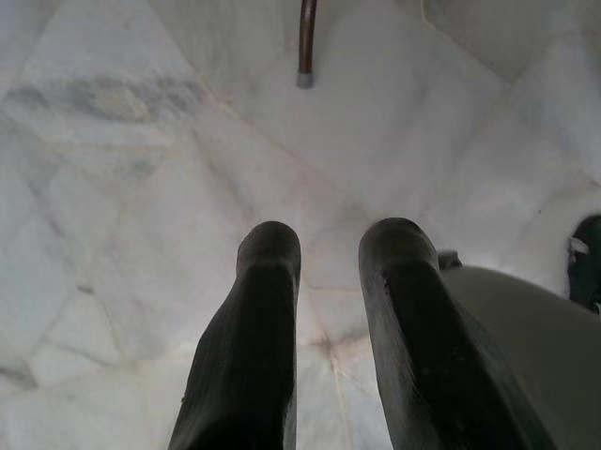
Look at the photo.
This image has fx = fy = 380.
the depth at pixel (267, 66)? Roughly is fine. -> About 0.61 m
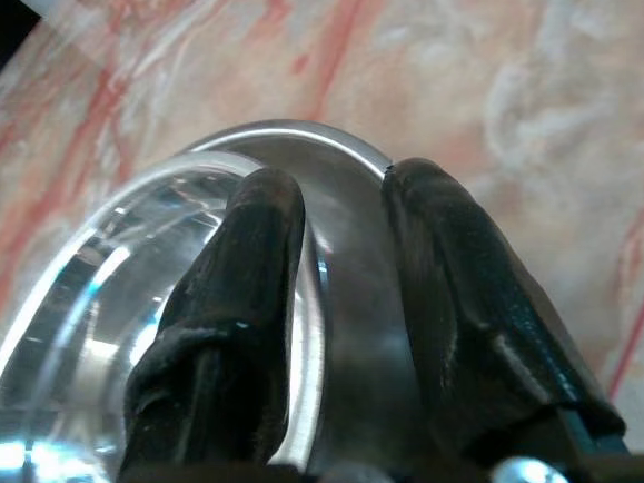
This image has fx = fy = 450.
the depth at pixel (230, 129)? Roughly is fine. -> About 0.17 m
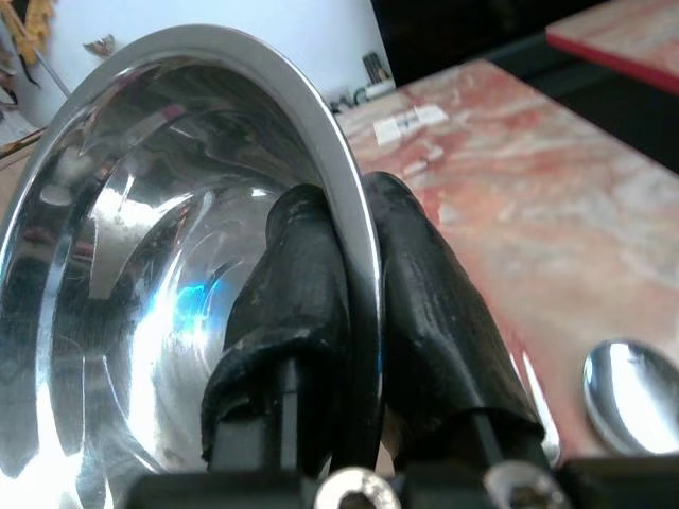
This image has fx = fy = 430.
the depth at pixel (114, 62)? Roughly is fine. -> About 0.12 m
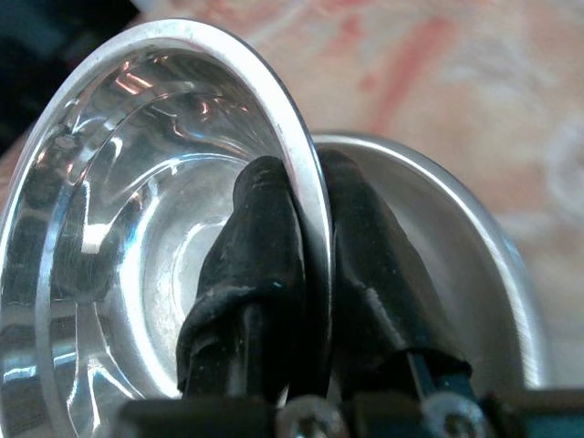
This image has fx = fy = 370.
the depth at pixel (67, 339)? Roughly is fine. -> About 0.15 m
